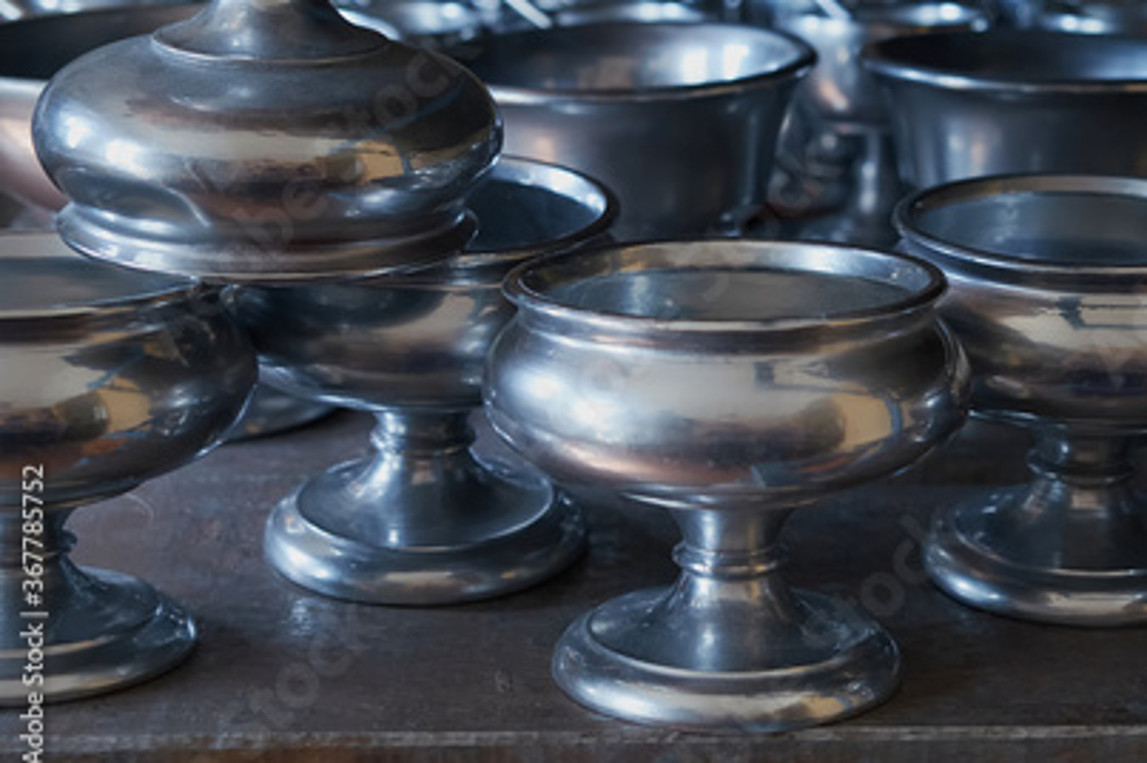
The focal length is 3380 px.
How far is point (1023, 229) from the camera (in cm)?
111.2
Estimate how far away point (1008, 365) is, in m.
1.01
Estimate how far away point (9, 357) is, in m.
0.95
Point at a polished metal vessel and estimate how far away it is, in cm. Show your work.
Pixel: (727, 456)
Edges: (727, 246), (727, 724)
Apparent size = 724 − 246 = 478 px
Real size ≈ 13.4 cm
Depth = focal length × real size ÷ apparent size = 3380 × 13.4 ÷ 478 = 94.8 cm
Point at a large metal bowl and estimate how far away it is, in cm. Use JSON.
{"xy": [1048, 103], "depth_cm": 118.1}
